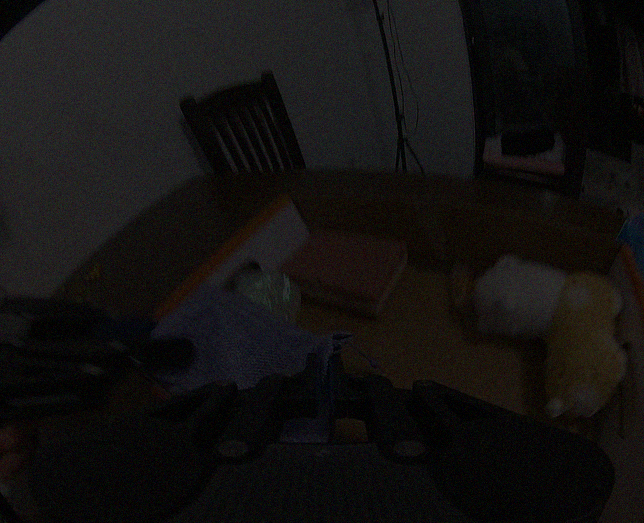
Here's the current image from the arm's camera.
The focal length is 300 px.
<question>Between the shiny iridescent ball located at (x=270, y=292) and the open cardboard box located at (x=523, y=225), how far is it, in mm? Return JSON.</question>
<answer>{"result_mm": 205}</answer>
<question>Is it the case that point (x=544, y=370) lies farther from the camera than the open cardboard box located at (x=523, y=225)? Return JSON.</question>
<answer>{"result": false}</answer>
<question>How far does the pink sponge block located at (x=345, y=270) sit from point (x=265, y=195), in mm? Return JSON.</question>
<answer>{"result_mm": 312}</answer>
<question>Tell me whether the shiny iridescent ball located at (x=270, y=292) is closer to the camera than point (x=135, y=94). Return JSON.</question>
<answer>{"result": true}</answer>
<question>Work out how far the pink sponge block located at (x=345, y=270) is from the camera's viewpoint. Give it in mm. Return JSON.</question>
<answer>{"result_mm": 248}</answer>
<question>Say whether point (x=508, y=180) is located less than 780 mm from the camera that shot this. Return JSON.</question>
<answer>{"result": false}</answer>
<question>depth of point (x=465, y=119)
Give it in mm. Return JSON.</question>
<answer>{"result_mm": 1286}</answer>
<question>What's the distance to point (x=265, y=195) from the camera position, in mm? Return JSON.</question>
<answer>{"result_mm": 495}</answer>
